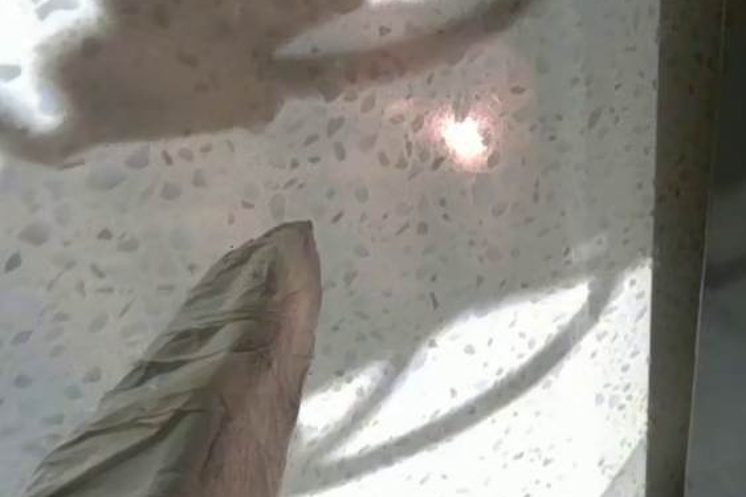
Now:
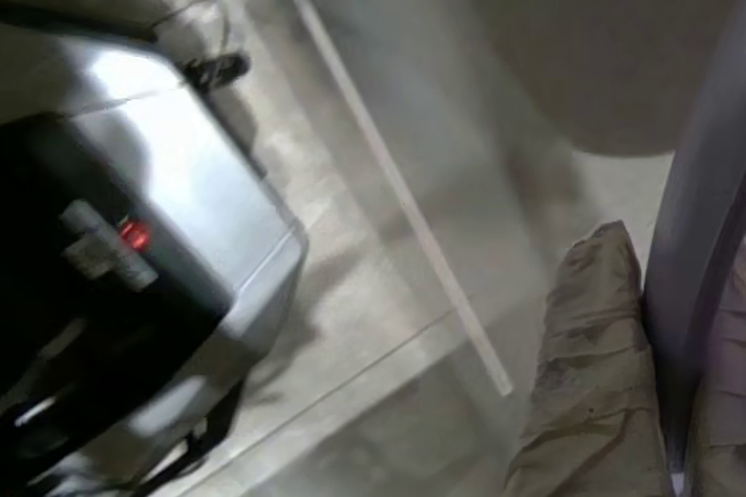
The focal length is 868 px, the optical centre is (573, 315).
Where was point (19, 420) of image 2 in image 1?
out of view
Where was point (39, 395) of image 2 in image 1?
out of view
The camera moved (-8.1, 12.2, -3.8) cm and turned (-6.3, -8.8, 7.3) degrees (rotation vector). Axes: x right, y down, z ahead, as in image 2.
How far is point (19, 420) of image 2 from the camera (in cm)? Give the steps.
Same point in image 1: out of view, so can't triangulate
Depth by eye ≈ 86.0 cm
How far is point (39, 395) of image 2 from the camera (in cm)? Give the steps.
Same point in image 1: out of view, so can't triangulate
Depth by eye ≈ 86.1 cm
